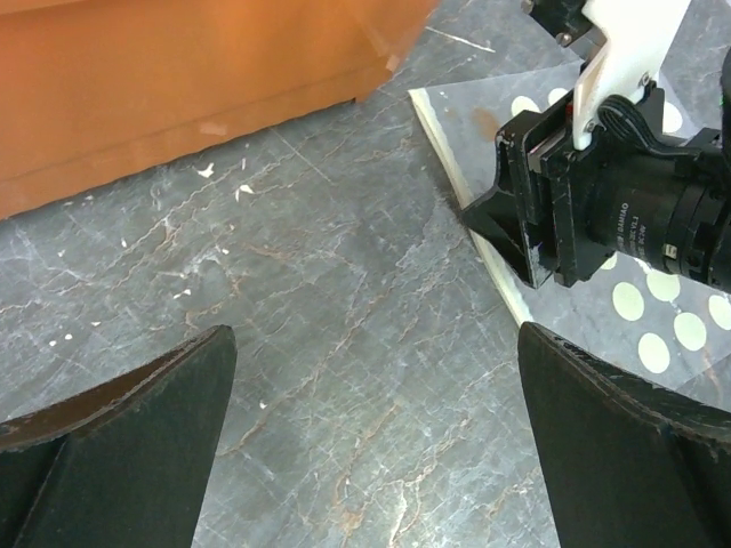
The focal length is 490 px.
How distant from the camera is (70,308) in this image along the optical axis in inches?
10.09

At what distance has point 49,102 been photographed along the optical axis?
18.1cm

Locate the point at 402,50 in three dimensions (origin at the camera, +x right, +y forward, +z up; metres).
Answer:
(0.022, 0.292, 0.133)

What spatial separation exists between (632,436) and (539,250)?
0.626 ft

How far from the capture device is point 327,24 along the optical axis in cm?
22.2

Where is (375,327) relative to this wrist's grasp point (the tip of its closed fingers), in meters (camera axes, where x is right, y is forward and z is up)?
(0.003, 0.150, -0.013)

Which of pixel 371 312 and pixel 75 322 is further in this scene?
pixel 371 312

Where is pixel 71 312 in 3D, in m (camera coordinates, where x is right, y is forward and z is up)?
(-0.151, 0.256, -0.020)

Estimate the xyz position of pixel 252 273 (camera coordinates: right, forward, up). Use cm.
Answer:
(-6.5, 28.9, 0.0)

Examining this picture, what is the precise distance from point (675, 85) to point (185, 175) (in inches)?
17.75

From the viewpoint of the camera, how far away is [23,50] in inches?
6.05

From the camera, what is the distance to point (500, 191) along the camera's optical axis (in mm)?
266

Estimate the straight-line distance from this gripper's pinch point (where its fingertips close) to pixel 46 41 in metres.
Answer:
0.137

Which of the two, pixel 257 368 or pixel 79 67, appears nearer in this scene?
pixel 79 67

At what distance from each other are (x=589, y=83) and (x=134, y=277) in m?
0.240

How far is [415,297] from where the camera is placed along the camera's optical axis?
0.313m

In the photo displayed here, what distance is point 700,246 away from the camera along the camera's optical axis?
0.193 m

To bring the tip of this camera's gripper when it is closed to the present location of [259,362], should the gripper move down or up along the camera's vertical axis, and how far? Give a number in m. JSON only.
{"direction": "down", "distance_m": 0.030}

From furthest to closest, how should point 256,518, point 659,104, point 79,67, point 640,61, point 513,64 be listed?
point 513,64 > point 256,518 > point 659,104 > point 640,61 > point 79,67

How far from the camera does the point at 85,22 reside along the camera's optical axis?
6.09 inches

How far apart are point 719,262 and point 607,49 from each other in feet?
0.307

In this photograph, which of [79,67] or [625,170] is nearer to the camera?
[79,67]

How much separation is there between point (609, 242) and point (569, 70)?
255 mm

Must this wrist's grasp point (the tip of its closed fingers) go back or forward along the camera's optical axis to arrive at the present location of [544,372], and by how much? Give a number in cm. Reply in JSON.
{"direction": "back", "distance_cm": 2.6}

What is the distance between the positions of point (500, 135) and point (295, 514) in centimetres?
21.5

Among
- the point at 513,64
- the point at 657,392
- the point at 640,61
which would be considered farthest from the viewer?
the point at 513,64

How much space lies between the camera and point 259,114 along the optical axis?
27.1 centimetres
